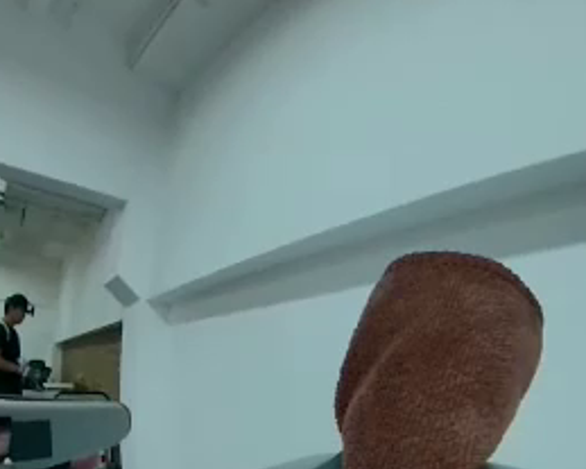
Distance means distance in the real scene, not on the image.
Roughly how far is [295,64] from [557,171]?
1153 mm

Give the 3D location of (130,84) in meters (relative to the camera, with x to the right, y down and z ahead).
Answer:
(-1.168, -1.042, 2.396)

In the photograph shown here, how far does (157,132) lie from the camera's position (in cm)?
244.3

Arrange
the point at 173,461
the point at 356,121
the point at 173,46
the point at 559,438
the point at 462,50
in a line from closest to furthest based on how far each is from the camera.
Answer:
the point at 559,438 → the point at 462,50 → the point at 356,121 → the point at 173,461 → the point at 173,46

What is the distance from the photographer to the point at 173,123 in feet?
8.14

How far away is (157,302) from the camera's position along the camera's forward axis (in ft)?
6.53

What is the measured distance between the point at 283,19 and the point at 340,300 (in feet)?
4.78

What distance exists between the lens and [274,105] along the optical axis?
1430 mm

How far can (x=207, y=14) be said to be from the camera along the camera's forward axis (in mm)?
2013

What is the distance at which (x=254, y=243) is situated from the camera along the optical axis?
1245mm

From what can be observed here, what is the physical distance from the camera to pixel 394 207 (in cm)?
82.6

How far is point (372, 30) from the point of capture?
43.87 inches

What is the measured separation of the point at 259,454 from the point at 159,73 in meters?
2.50

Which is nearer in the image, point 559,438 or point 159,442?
point 559,438

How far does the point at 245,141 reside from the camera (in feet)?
4.99

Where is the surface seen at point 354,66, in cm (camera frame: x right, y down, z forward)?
(18.1, -57.0, 111.8)

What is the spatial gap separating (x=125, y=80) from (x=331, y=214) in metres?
2.17

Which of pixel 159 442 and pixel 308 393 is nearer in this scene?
pixel 308 393

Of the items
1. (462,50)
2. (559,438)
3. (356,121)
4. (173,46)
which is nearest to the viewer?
(559,438)

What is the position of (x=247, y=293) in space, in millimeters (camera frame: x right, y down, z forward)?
(-197, 246, 1481)

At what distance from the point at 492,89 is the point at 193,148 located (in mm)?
1640

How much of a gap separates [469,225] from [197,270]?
1.15 m

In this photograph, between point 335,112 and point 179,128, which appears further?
point 179,128
